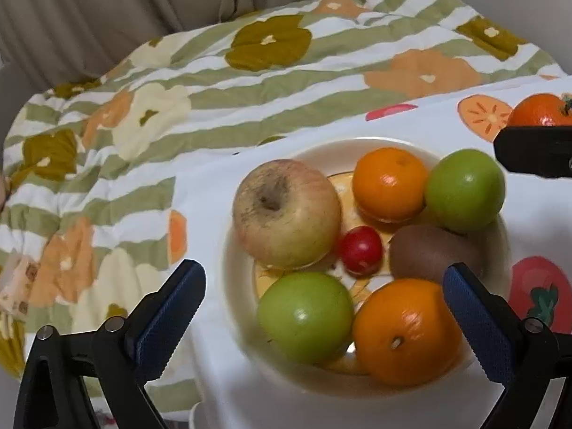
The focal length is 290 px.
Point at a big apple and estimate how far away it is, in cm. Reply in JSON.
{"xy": [287, 211], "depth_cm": 16.3}
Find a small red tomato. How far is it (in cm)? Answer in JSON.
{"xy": [361, 250], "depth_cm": 17.9}
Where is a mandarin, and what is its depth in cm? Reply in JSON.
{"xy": [544, 111], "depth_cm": 8.9}
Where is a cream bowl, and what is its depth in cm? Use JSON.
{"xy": [233, 270], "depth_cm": 18.6}
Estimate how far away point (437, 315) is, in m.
0.123
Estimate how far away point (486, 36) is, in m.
0.716
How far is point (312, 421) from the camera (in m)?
0.138
